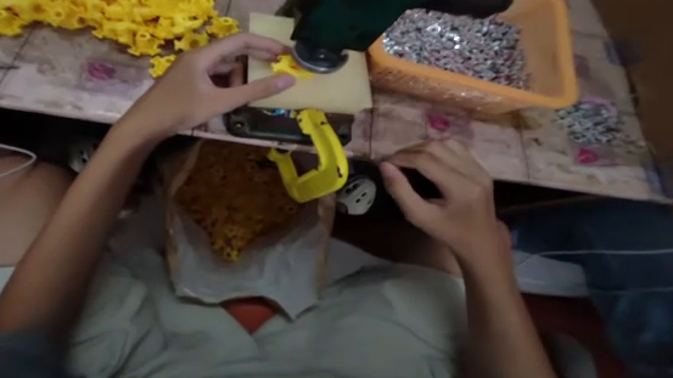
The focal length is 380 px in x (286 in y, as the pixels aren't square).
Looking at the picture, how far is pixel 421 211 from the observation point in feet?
1.126

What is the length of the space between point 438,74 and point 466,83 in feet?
0.106

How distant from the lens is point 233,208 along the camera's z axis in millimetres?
791

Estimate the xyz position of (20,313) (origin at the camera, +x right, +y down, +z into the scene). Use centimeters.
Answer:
(-24.0, 12.9, 26.7)

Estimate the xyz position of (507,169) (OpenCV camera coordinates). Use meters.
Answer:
(0.167, -0.030, 0.438)

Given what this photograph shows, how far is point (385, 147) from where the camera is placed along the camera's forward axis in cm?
38.8

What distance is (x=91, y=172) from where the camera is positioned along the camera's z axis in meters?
0.255

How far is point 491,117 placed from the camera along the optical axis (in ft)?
1.475

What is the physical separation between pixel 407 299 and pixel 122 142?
1.255 feet

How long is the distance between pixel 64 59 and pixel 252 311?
0.483 m

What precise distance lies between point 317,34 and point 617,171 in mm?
408

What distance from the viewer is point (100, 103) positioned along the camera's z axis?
0.944ft

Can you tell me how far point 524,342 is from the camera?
1.266 feet

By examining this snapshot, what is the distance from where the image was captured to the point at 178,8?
30.5 cm

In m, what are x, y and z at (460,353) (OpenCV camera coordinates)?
(0.115, 0.213, 0.459)

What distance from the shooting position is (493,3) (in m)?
0.248
